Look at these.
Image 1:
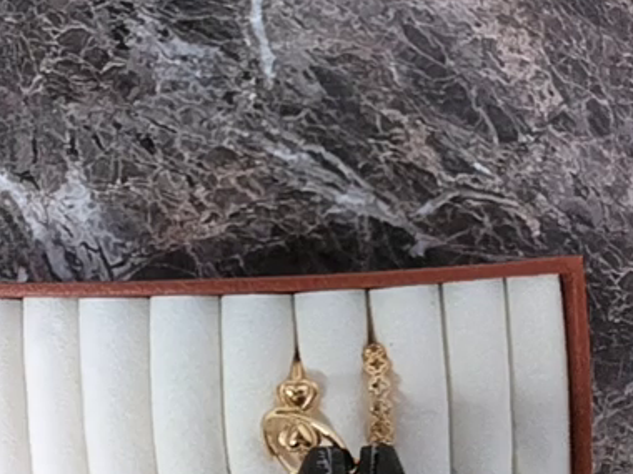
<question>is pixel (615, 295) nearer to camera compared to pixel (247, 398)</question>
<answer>no</answer>
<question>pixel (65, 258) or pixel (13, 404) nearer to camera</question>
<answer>pixel (13, 404)</answer>
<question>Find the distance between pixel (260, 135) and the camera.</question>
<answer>about 13.8 centimeters</answer>
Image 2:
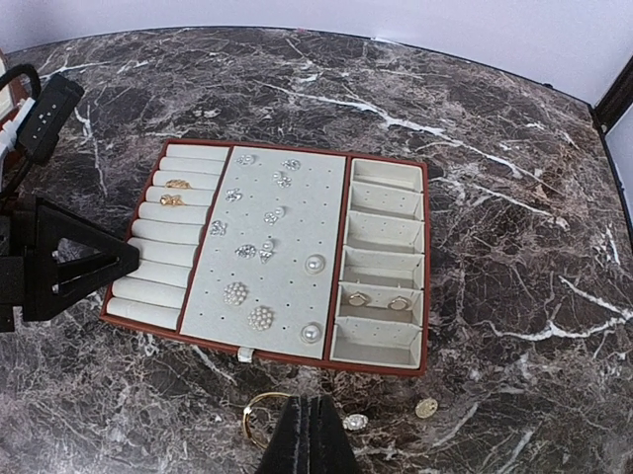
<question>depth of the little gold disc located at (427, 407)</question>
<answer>about 18.7 centimeters</answer>
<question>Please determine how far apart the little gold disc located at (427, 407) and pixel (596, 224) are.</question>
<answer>about 24.8 centimeters</answer>
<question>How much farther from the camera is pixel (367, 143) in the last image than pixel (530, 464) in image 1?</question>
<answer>17.7 centimeters</answer>
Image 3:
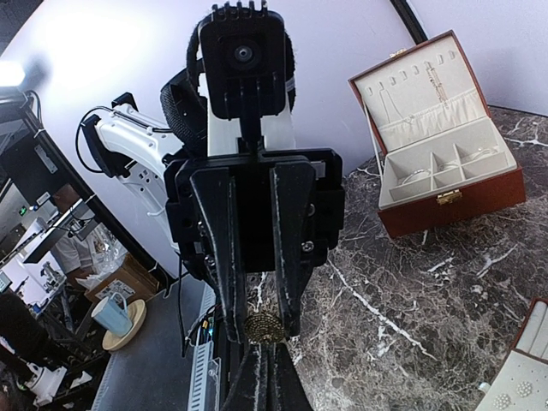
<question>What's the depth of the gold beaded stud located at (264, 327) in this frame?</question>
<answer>about 9.5 centimeters</answer>
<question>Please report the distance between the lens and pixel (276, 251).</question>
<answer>about 10.9 centimeters</answer>
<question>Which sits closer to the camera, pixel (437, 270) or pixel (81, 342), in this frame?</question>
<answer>pixel (437, 270)</answer>
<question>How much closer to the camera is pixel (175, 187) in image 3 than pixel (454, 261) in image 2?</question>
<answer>8.0 centimeters</answer>
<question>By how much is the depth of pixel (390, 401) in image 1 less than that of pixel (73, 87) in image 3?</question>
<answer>51.9 centimeters</answer>
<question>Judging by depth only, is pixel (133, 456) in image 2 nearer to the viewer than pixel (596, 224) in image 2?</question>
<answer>yes</answer>
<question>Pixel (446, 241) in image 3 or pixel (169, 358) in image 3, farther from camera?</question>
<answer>pixel (169, 358) in image 3</answer>
